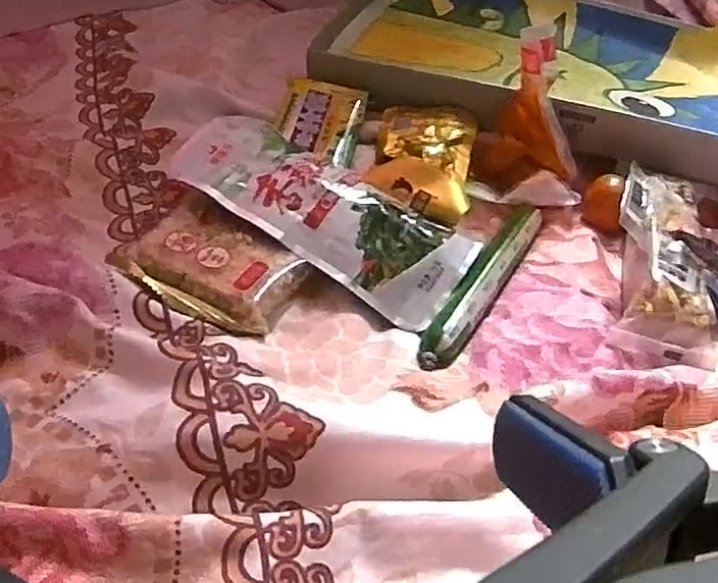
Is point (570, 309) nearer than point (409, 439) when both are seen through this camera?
No

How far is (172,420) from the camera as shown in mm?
266

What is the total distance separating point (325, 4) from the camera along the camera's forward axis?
69.9cm

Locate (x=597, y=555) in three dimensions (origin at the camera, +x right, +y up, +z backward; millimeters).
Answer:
(26, -29, -76)

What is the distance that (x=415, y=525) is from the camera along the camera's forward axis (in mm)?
258

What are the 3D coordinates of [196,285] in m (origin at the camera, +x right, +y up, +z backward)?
(-0.074, 0.002, -0.339)

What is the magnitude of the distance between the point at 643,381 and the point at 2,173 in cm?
35.7

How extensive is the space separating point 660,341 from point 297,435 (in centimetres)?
19.7

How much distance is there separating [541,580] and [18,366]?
0.27 m

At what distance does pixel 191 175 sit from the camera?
14.58 inches

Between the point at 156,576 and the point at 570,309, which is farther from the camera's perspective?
the point at 570,309

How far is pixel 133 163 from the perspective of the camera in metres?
0.42

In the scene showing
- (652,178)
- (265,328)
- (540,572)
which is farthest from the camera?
(652,178)

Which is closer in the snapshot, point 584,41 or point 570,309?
point 570,309

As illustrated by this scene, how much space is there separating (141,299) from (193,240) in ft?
0.14

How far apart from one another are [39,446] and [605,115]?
374 mm

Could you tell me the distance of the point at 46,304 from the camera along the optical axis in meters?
0.31

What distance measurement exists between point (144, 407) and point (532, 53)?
284mm

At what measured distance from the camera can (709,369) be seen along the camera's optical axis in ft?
1.17

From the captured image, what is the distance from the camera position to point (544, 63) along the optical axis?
422mm

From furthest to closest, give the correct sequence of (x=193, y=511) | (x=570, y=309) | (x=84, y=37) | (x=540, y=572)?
(x=84, y=37), (x=570, y=309), (x=193, y=511), (x=540, y=572)

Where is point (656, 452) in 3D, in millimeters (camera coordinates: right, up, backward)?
(43, -23, -101)

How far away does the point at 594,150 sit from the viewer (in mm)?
470
